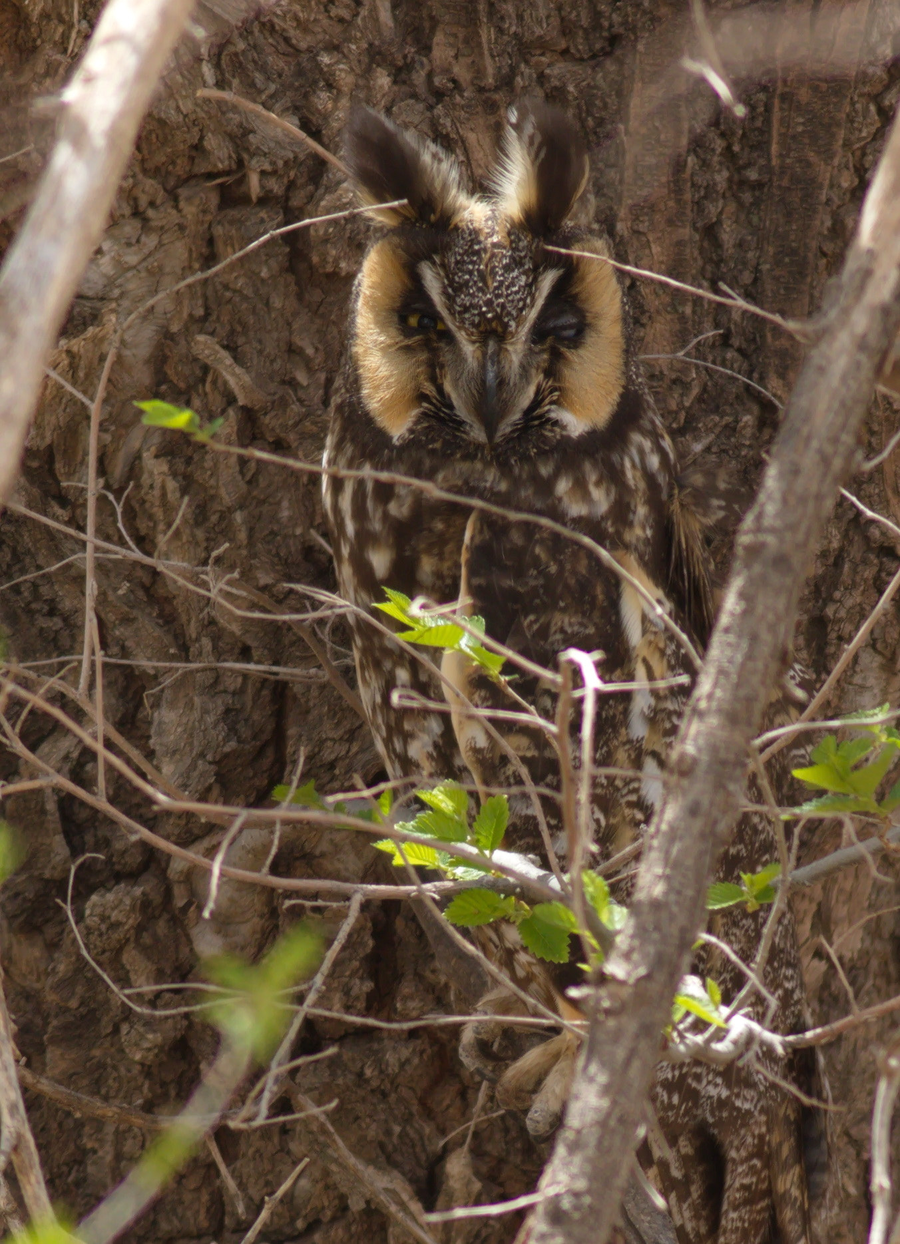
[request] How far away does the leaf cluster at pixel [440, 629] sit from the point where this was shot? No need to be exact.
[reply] 21 inches.
